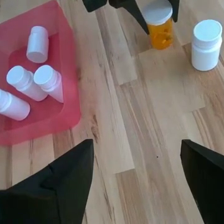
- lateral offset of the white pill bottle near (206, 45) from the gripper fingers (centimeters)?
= right 10.1
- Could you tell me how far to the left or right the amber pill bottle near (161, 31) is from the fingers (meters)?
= right 0.051
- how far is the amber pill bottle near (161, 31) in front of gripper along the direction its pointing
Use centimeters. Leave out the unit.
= 24.1
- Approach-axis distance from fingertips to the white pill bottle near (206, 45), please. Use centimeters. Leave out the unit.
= 18.4
